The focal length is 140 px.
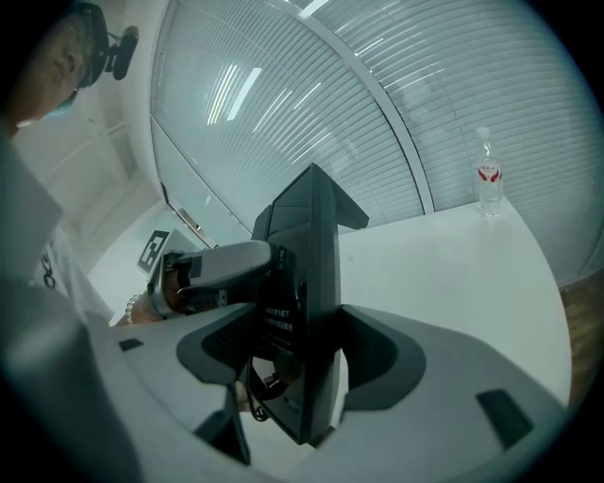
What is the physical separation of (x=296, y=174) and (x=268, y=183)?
18.4 cm

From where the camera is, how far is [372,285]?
38.0 cm

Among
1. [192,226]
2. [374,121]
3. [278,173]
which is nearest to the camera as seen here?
[374,121]

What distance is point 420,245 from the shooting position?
1.153ft

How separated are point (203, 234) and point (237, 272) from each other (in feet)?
10.136

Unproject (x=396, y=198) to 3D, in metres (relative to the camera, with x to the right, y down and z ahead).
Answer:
(0.349, -0.147, 0.463)

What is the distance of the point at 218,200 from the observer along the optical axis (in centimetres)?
101.2

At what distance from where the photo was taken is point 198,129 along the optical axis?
0.596m

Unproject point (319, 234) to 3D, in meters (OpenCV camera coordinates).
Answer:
(0.013, -0.003, 0.107)

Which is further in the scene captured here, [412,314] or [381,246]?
[381,246]

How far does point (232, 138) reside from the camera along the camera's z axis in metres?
0.574

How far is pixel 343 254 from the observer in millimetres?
558

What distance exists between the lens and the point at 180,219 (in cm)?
227.4

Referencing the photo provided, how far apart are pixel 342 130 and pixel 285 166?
28.4cm

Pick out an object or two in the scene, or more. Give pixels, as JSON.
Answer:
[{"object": "thin black cable", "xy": [252, 409]}, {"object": "clear bottle", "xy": [489, 179]}]

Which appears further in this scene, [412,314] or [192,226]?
[192,226]

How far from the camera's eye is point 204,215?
55.28 inches

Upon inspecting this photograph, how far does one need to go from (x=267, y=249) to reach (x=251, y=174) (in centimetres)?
73.0
